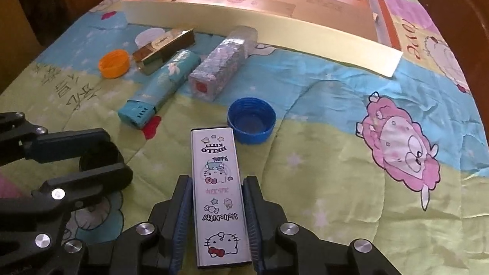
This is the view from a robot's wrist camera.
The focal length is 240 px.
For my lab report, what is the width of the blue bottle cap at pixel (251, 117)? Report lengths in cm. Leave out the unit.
3.1
